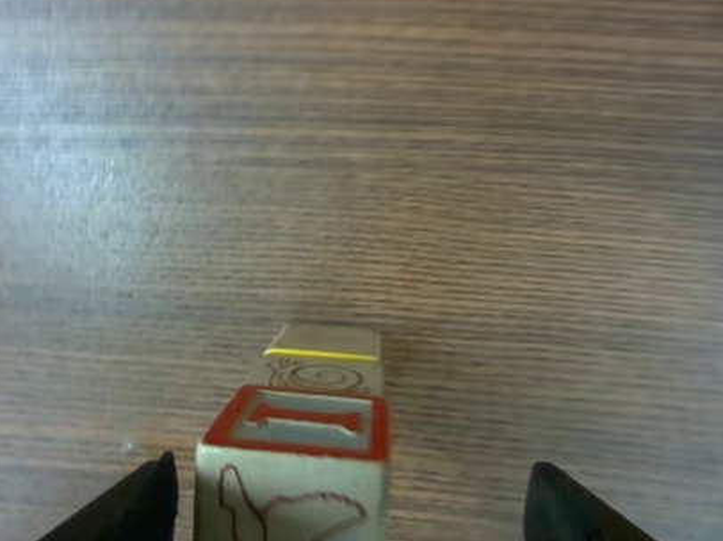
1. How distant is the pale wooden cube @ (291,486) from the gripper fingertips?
Approximately 0.4in.
